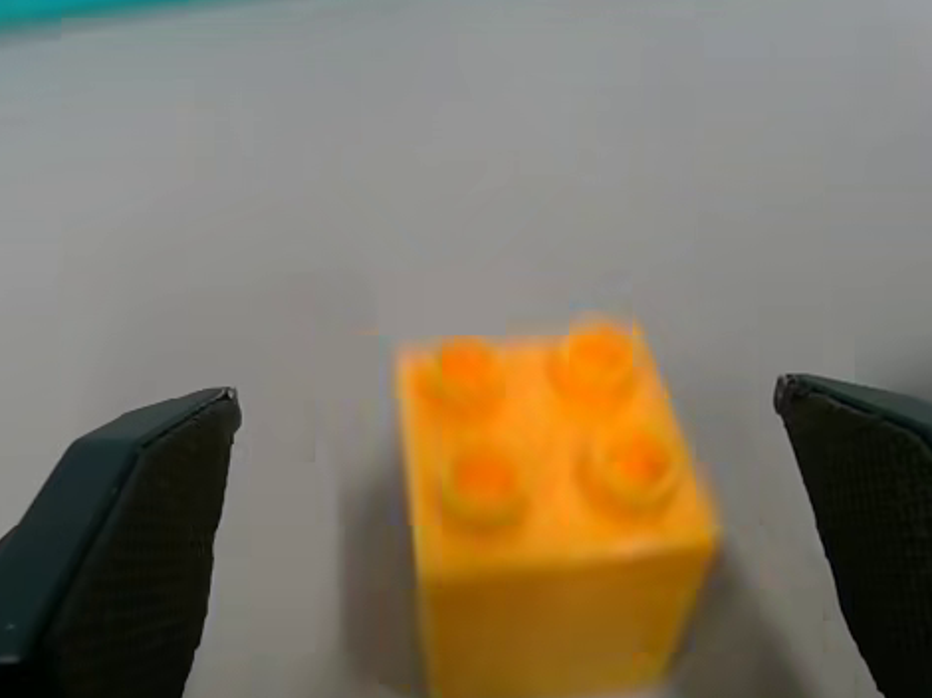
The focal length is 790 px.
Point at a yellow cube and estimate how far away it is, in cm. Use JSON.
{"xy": [554, 514], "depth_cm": 8.7}
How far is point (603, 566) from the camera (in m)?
0.085
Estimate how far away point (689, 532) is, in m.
0.085
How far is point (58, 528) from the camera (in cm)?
6.3
